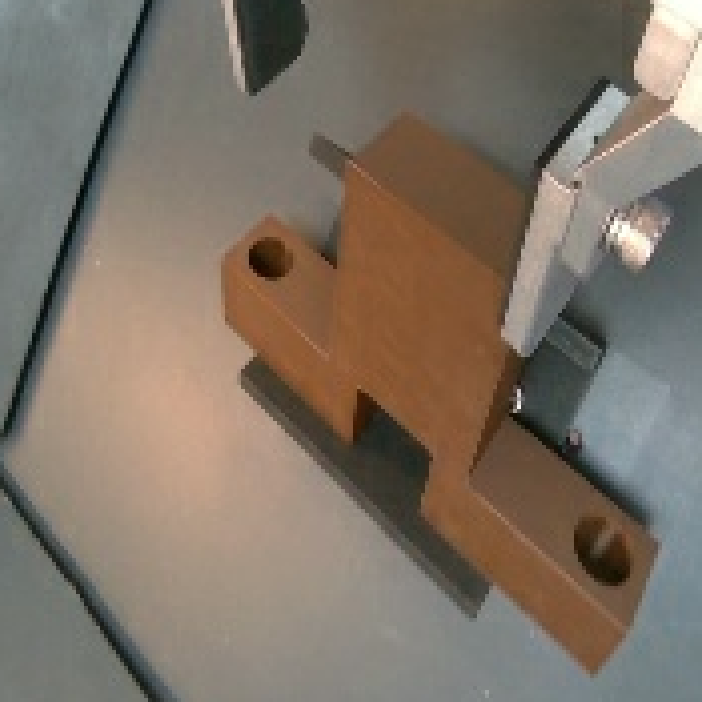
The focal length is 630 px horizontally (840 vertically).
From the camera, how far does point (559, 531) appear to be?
21.0cm

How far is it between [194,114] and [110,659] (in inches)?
8.71

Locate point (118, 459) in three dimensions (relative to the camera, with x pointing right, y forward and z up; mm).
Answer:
(-128, 348, -44)

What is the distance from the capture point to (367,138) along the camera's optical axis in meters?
0.28

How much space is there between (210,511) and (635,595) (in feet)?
0.66

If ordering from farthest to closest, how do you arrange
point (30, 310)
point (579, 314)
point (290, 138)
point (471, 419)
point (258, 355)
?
point (30, 310)
point (290, 138)
point (258, 355)
point (579, 314)
point (471, 419)

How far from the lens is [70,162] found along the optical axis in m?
0.34

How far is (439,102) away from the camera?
26.7 centimetres

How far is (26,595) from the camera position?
35.2 centimetres

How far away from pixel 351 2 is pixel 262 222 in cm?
9.0

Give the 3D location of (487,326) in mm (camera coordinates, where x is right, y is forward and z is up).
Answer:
(38, 175, 5)

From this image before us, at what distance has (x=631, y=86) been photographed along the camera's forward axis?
0.23 m

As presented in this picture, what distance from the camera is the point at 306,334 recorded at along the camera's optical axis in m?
0.24

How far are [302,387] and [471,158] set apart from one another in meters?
0.10

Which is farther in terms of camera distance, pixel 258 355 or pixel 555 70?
pixel 258 355

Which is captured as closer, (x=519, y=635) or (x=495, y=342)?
(x=495, y=342)

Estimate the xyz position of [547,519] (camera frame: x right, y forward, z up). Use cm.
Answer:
(6.6, 21.2, -4.2)

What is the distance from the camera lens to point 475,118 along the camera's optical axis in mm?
261

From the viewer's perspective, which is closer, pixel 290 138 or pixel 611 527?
pixel 611 527

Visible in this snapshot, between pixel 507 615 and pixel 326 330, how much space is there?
115mm

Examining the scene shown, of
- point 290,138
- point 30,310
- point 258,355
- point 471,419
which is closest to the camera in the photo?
point 471,419

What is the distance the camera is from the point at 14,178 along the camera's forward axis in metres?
0.34

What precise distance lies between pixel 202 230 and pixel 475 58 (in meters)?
0.15
